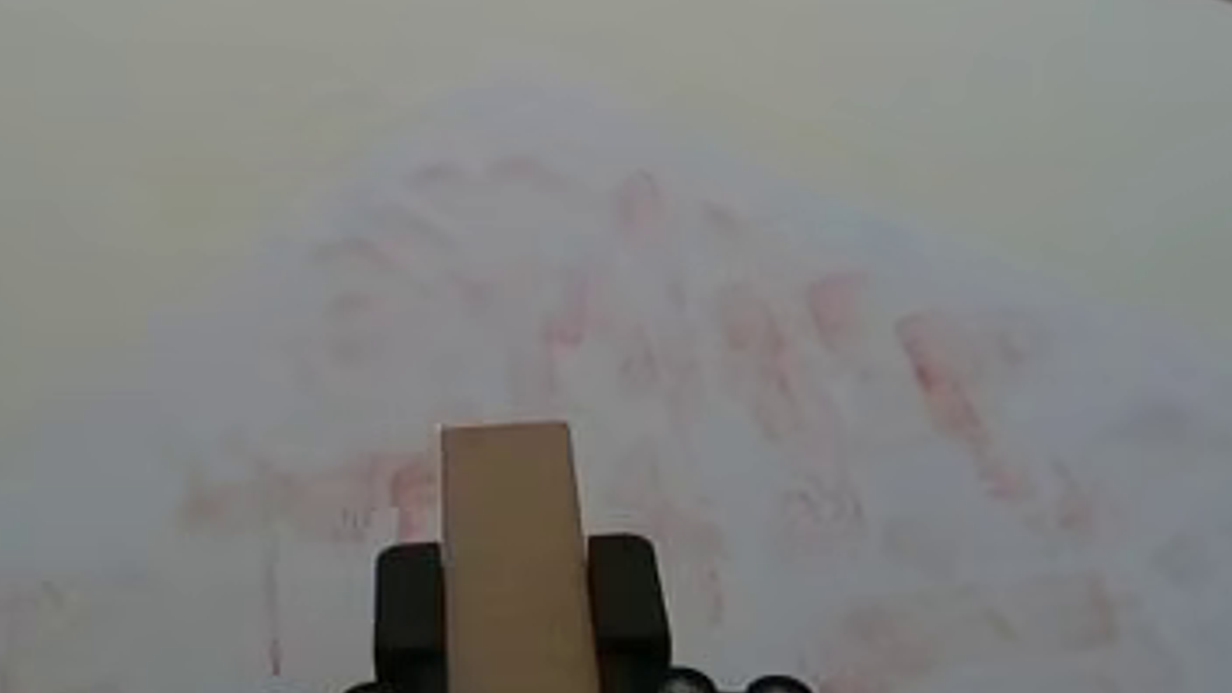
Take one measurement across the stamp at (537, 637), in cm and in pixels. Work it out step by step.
Physical size ≈ 1.7 cm
Endpoints: (447, 641), (594, 635)
Size in pixels = sqrt((594 - 447)^2 + (641 - 635)^2) = 147 px
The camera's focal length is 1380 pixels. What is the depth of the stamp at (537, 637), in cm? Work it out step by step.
Depth = focal length * physical size / size in pixels = 1380 * 1.7 / 147 = 16.0 cm
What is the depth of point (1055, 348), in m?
0.258
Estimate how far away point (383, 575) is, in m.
0.166
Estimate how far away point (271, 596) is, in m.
0.208
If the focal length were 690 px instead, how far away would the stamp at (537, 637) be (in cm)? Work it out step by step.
Depth = focal length * physical size / size in pixels = 690 * 1.7 / 147 = 8.0 cm
